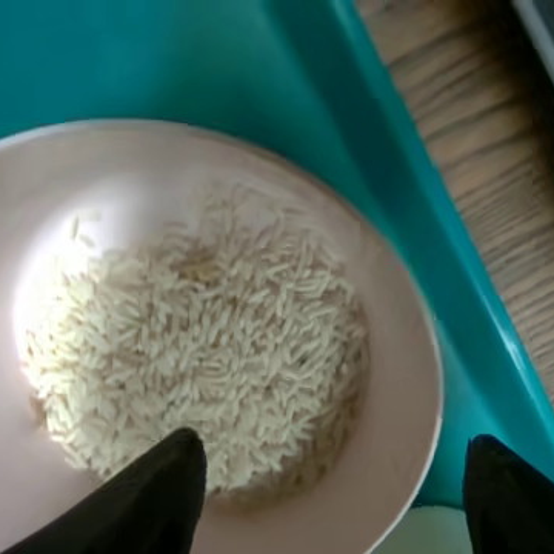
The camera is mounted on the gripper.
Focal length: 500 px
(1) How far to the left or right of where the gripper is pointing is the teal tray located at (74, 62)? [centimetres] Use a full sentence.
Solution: With respect to the gripper tips, the lateral displacement of the teal tray located at (74, 62) is 6.3 cm to the left.
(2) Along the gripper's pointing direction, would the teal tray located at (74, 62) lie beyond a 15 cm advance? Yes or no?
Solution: no
